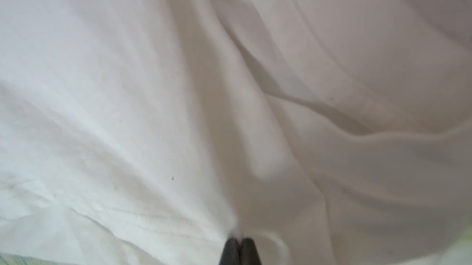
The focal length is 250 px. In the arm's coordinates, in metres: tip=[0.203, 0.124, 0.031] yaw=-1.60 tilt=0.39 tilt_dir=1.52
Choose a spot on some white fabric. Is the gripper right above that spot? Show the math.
White fabric: at (41, 26)
Spot straight below the gripper: (247, 228)
Gap right in the picture ≈ -0.072 m
Gap up in the picture ≈ 0.071 m
Picture right, in the arm's axes = (cos(yaw), sin(yaw)) = (cos(-1.60), sin(-1.60)) = (-0.029, -1.000)
Picture up, in the arm's axes = (-sin(yaw), cos(yaw)) = (1.000, -0.029)
Move = gap right × picture right + gap up × picture up = -0.072 × (-0.029, -1.000) + 0.071 × (1.000, -0.029) = (0.073, 0.070) m
Goal = tip + move = (0.203, 0.124) + (0.073, 0.070) = (0.276, 0.194) m
Length of the move = √(0.073² + 0.070²) = 0.101 m
Lined up (within 0.02 m)? 0.101 ≥ 0.02, so no
